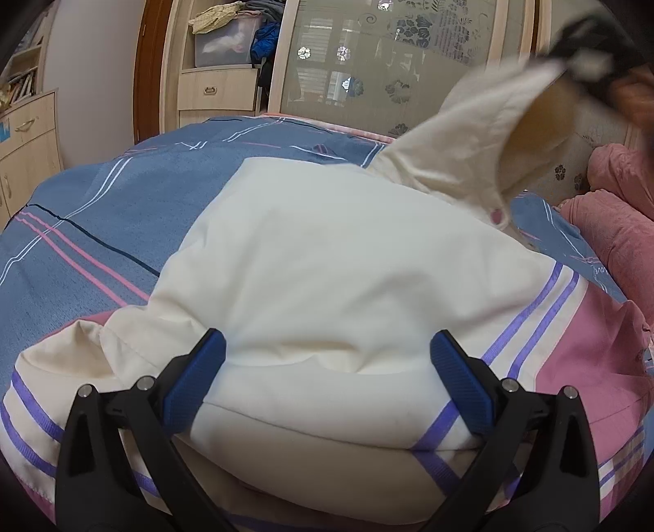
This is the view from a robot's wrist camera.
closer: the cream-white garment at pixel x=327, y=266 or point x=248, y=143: cream-white garment at pixel x=327, y=266
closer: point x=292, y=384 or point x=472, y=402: point x=472, y=402
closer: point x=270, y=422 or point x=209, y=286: point x=270, y=422
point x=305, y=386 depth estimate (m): 0.093
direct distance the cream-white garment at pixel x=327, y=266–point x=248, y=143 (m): 0.398
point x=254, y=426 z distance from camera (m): 0.079
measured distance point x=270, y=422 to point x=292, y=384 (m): 0.019
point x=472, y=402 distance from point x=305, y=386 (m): 0.064
